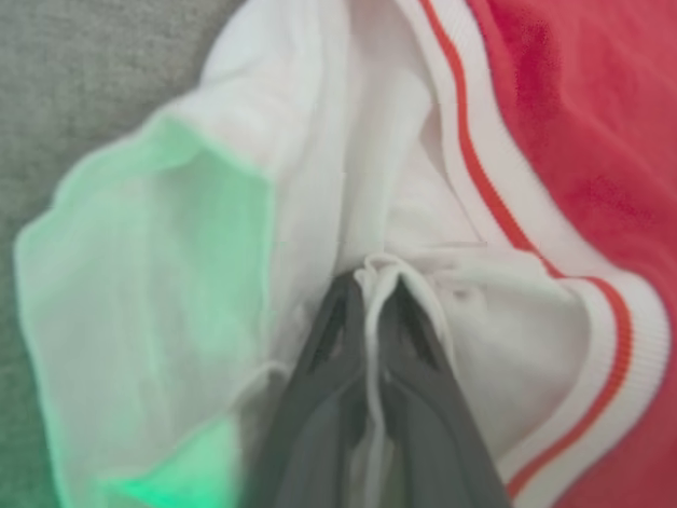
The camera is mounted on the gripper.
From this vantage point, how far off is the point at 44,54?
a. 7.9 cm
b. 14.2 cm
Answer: a.
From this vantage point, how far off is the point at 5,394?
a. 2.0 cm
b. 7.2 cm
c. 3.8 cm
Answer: b.
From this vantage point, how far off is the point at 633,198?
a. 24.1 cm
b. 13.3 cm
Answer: b.
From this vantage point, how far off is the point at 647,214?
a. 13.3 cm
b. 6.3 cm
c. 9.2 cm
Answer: a.
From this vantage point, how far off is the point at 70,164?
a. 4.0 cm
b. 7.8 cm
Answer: b.
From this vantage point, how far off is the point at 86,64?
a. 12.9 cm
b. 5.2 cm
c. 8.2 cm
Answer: c.
